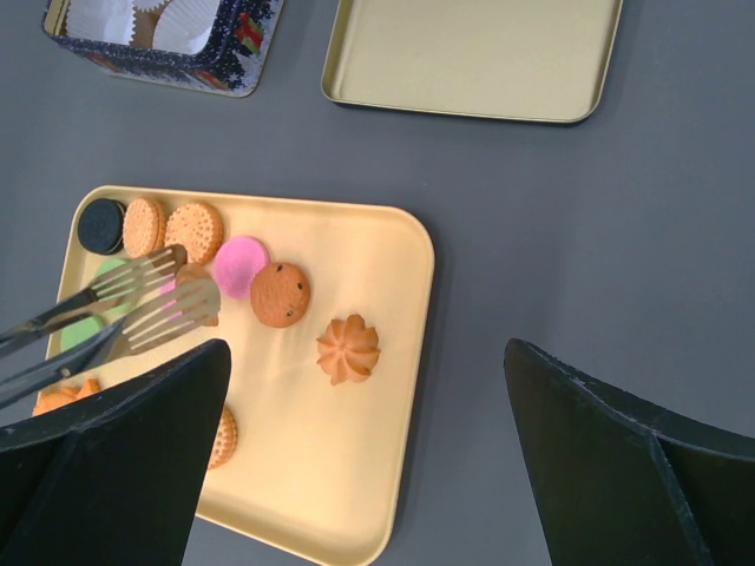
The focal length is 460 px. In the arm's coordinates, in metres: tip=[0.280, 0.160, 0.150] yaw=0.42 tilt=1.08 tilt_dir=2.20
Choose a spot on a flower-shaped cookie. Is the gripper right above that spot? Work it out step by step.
Flower-shaped cookie: pixel (347, 348)
Where the gripper would land: (447, 357)
Gap right in the picture: about -0.060 m
Gap up in the picture: about 0.005 m
Picture right, in the arm's axes = (cos(yaw), sin(yaw)) = (cos(0.42), sin(0.42)) = (0.913, 0.408)
Picture up, in the arm's axes = (-sin(yaw), cos(yaw)) = (-0.408, 0.913)
Move = gap right * picture right + gap up * picture up = -0.060 * (0.913, 0.408) + 0.005 * (-0.408, 0.913) = (-0.057, -0.020) m
Target = tip + move = (0.280, 0.160) + (-0.057, -0.020) = (0.223, 0.140) m
Length of the move = sqrt((-0.057)^2 + (-0.020)^2) = 0.060 m
Lined up (within 0.02 m)? 0.060 >= 0.02, so no
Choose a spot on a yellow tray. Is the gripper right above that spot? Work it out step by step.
Yellow tray: pixel (308, 486)
Where the gripper would land: (447, 357)
Gap right in the picture: about -0.092 m
Gap up in the picture: about -0.083 m
Picture right, in the arm's axes = (cos(yaw), sin(yaw)) = (cos(0.42), sin(0.42)) = (0.913, 0.408)
Picture up, in the arm's axes = (-sin(yaw), cos(yaw)) = (-0.408, 0.913)
Move = gap right * picture right + gap up * picture up = -0.092 * (0.913, 0.408) + (-0.083) * (-0.408, 0.913) = (-0.050, -0.113) m
Target = tip + move = (0.280, 0.160) + (-0.050, -0.113) = (0.230, 0.047) m
Length of the move = sqrt((-0.050)^2 + (-0.113)^2) = 0.124 m
Lined up (within 0.02 m)? 0.124 >= 0.02, so no
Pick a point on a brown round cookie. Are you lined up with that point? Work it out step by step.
Brown round cookie: pixel (281, 294)
Where the gripper would land: (447, 357)
Gap right in the picture: about -0.107 m
Gap up in the picture: about 0.041 m
Picture right, in the arm's axes = (cos(yaw), sin(yaw)) = (cos(0.42), sin(0.42)) = (0.913, 0.408)
Picture up, in the arm's axes = (-sin(yaw), cos(yaw)) = (-0.408, 0.913)
Move = gap right * picture right + gap up * picture up = -0.107 * (0.913, 0.408) + 0.041 * (-0.408, 0.913) = (-0.114, -0.006) m
Target = tip + move = (0.280, 0.160) + (-0.114, -0.006) = (0.166, 0.154) m
Length of the move = sqrt((-0.114)^2 + (-0.006)^2) = 0.114 m
Lined up (within 0.02 m)? 0.114 >= 0.02, so no
